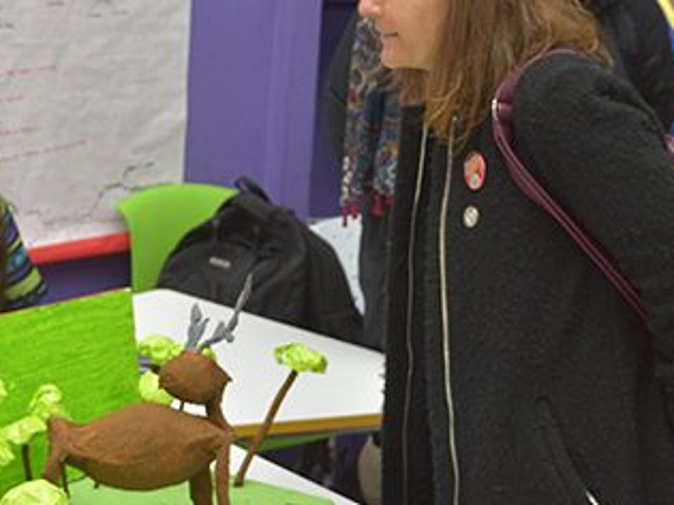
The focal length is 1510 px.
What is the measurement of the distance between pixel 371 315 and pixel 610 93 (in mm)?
1182

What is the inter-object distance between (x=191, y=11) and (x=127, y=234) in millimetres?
567

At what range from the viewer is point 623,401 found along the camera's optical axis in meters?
1.81

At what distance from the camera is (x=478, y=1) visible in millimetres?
1791

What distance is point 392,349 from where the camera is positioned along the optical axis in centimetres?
198

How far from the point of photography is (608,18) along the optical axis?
2.68m

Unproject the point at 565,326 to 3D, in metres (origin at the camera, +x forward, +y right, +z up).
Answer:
(1.78, 0.26, -0.08)

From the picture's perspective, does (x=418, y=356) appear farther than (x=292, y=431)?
No

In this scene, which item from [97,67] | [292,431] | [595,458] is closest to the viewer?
[595,458]

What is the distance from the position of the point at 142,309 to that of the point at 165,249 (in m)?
0.67

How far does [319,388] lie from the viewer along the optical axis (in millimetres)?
2519

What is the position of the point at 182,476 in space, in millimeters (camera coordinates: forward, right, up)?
(1592, -162, -235)

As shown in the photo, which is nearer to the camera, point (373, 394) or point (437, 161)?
point (437, 161)

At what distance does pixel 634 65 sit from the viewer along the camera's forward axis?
2.73 meters

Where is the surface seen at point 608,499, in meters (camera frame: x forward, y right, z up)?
(1.81, 0.31, -0.29)

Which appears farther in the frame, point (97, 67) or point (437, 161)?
point (97, 67)

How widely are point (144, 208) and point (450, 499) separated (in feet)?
5.98

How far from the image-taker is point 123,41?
3.49 m

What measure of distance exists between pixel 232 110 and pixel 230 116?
0.02 metres

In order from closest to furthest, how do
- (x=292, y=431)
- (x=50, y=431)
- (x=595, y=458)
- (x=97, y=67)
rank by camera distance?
(x=50, y=431)
(x=595, y=458)
(x=292, y=431)
(x=97, y=67)

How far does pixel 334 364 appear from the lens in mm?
2677

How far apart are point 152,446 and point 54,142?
1.95 m

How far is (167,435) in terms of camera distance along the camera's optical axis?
1.56 m
